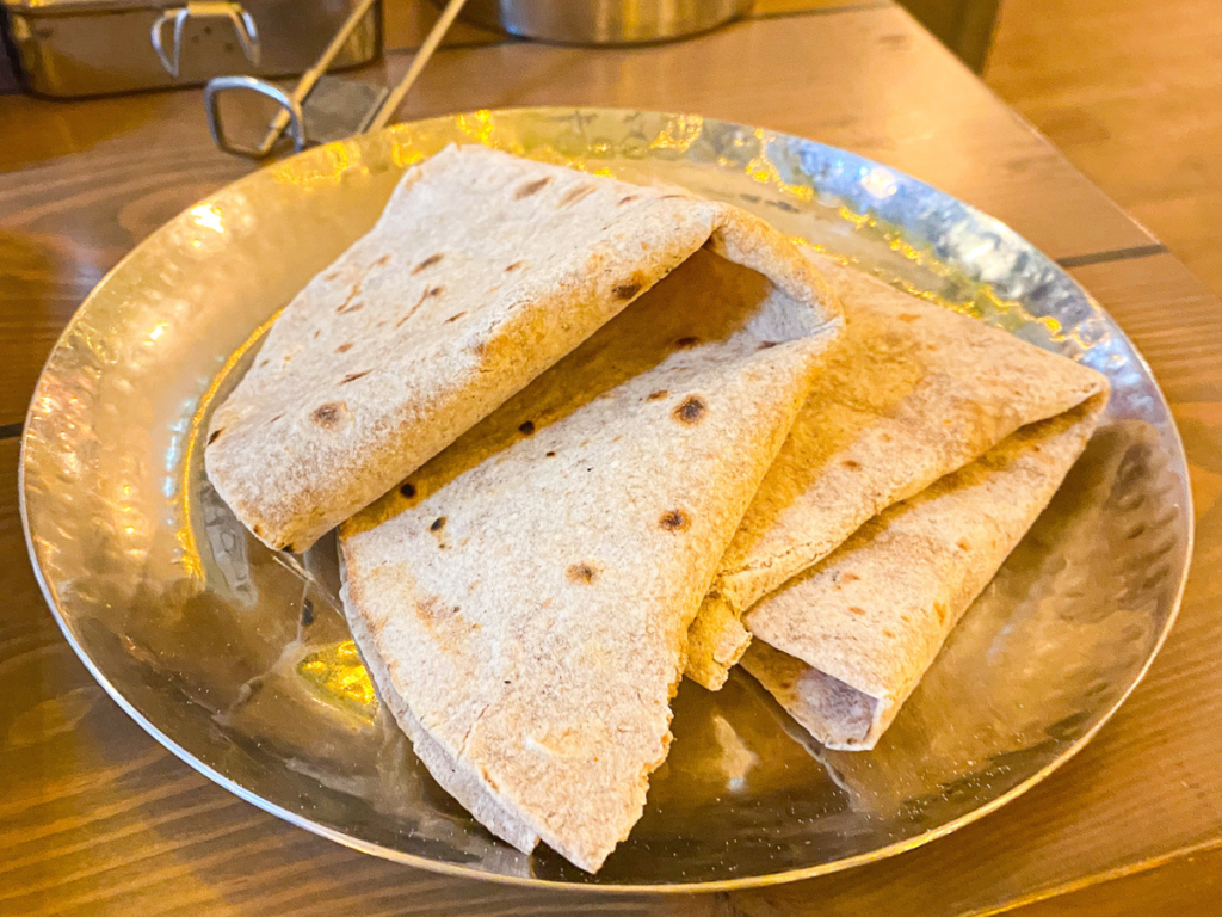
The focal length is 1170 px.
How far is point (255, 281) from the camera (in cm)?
34.9
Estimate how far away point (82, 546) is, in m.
0.270
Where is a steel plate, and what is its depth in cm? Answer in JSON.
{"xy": [732, 751], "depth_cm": 25.7}
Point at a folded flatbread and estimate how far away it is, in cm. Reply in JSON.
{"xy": [579, 552], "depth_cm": 25.8}
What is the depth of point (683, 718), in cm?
26.1
